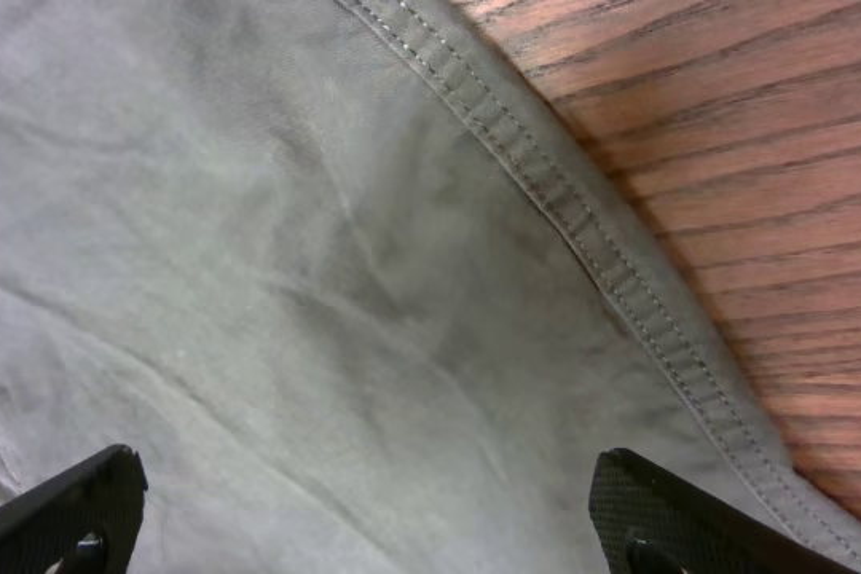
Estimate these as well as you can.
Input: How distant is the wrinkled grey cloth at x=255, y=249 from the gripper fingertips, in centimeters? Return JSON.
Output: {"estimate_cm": 10.0}
